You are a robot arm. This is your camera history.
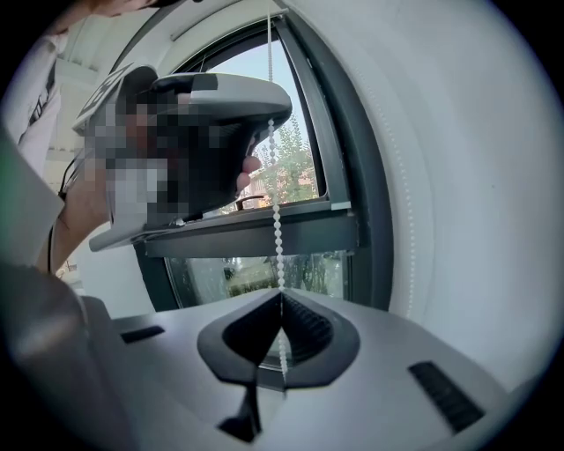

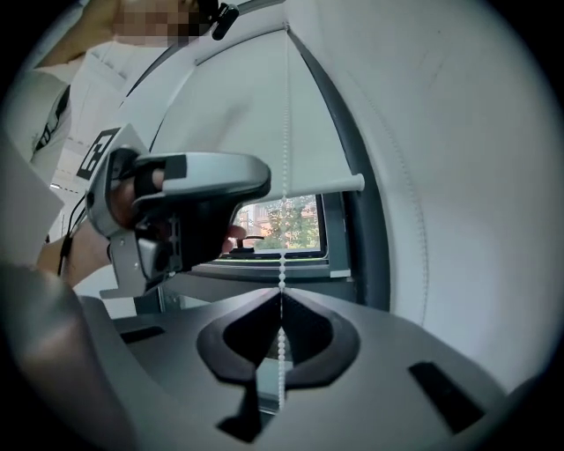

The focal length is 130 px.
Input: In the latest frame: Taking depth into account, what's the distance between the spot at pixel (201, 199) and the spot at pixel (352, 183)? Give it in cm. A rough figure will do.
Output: 19 cm
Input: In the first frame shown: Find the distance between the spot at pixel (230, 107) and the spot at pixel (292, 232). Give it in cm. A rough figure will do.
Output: 21 cm
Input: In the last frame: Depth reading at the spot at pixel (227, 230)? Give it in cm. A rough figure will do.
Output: 12 cm
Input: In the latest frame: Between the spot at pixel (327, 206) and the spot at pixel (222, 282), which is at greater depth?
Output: the spot at pixel (222, 282)
